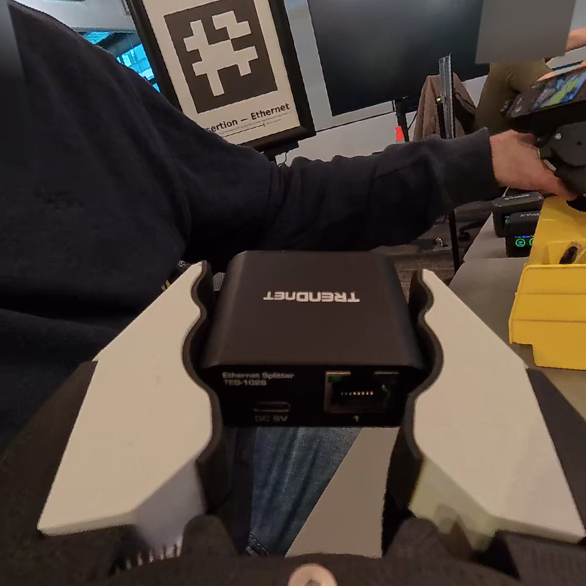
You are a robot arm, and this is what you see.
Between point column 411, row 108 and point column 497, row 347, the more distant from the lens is point column 411, row 108.
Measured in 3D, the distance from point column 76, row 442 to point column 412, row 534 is 2.3 inches.
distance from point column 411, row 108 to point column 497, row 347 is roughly 158.0 inches
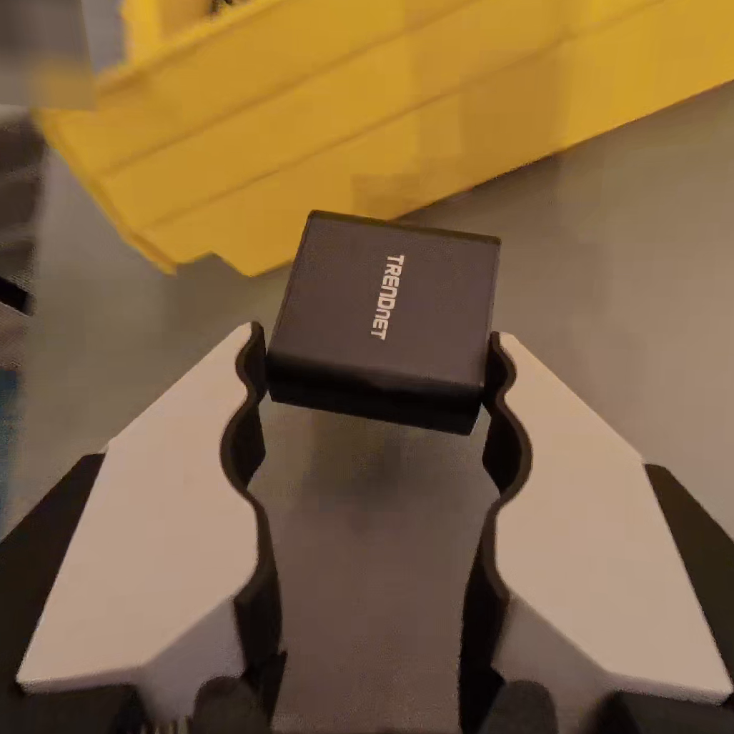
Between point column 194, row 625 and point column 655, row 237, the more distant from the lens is point column 655, row 237.
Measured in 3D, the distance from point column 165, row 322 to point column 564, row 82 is 7.1 inches.
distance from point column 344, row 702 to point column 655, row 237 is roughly 7.1 inches
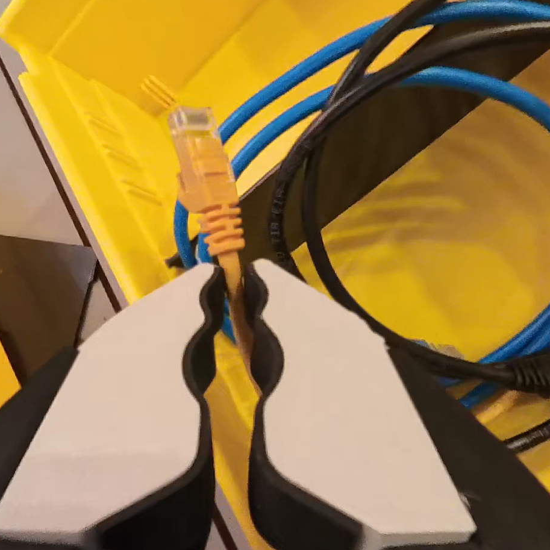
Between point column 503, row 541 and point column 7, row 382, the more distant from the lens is point column 7, row 382.
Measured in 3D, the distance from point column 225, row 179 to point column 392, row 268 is 5.1 inches.
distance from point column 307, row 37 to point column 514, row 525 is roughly 10.4 inches
